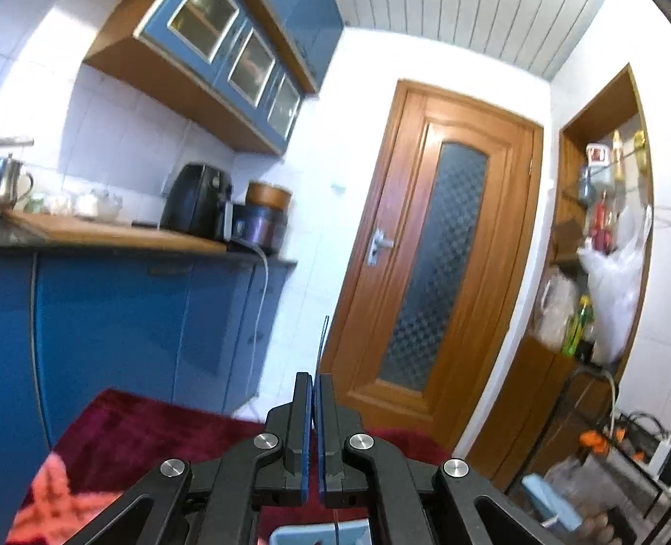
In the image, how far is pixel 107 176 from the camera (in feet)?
2.664

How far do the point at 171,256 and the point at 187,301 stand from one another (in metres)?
0.167

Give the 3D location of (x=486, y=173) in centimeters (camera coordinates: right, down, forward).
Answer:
(76.9, -51.6, 134.3)

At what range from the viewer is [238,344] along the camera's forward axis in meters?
1.167

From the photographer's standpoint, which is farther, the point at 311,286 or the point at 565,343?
the point at 311,286

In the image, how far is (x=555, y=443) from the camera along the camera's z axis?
1.787ft

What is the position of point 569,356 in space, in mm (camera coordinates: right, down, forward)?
(821, 262, 777)

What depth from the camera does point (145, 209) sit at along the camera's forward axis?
1049 millimetres

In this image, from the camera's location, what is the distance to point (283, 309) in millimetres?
1526

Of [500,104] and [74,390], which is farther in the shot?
[500,104]

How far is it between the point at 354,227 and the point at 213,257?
79.3 centimetres

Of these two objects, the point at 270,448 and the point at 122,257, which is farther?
the point at 122,257

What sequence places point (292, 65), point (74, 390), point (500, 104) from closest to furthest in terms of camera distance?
point (74, 390) < point (292, 65) < point (500, 104)

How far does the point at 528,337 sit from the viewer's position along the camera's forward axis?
111.8 cm

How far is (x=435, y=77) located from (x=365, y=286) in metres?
1.268

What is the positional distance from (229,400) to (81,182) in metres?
1.091

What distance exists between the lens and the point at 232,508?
0.043 m

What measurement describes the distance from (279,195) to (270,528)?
4.277ft

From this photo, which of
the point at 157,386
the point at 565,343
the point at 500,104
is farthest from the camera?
the point at 500,104

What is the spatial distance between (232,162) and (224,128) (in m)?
0.383

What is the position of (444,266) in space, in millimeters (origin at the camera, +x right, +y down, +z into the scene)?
(527, -37, 1386)

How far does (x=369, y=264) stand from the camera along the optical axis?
1.445m

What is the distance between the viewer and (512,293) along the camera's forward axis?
1.304 metres
